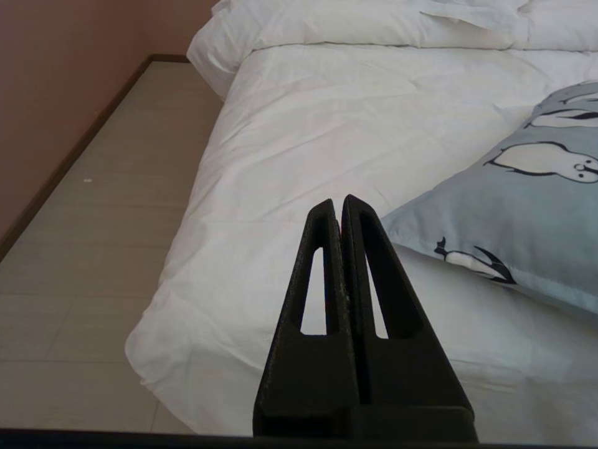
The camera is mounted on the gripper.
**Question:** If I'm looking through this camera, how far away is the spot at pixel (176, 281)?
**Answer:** 0.446 m from the camera.

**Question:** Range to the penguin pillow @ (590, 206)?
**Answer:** Its depth is about 0.350 m.

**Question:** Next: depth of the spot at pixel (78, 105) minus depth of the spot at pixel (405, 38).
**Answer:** 0.545 m, approximately.

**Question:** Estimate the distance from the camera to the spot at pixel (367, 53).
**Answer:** About 1.016 m from the camera.

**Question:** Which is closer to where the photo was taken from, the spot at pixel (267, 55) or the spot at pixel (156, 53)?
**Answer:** The spot at pixel (267, 55) is nearer the lens.

